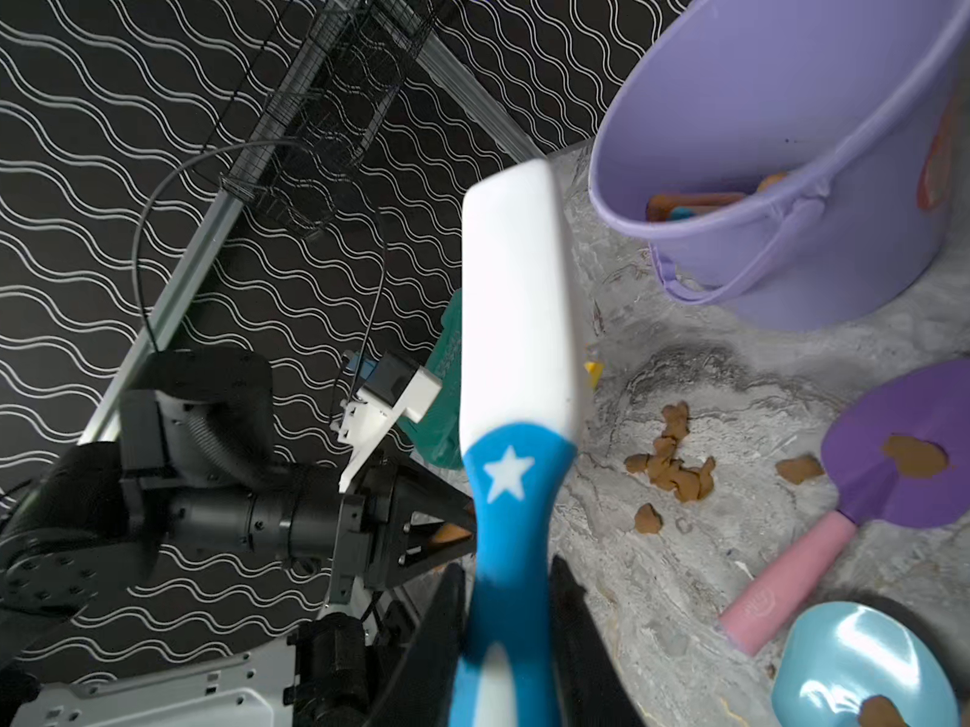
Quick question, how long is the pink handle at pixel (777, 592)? around 103 mm
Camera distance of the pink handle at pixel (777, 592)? around 256 mm
